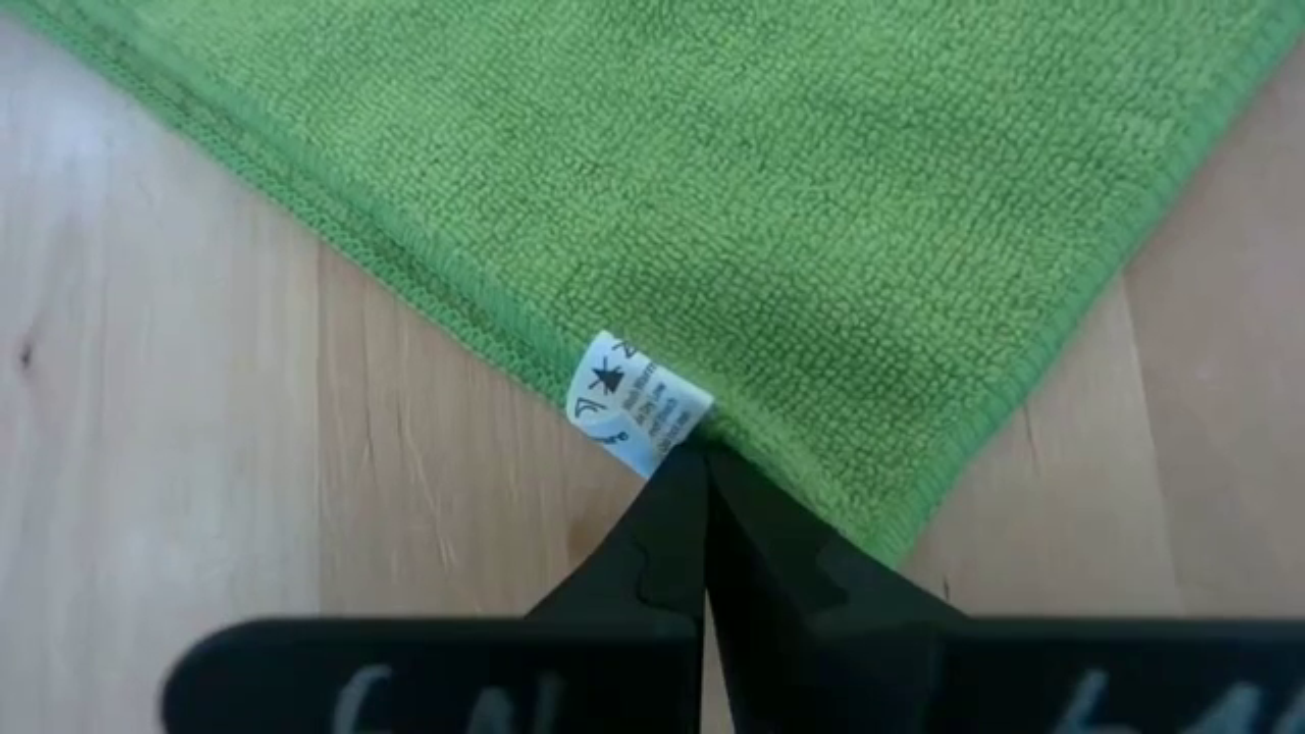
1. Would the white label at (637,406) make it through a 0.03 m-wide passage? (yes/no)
Yes
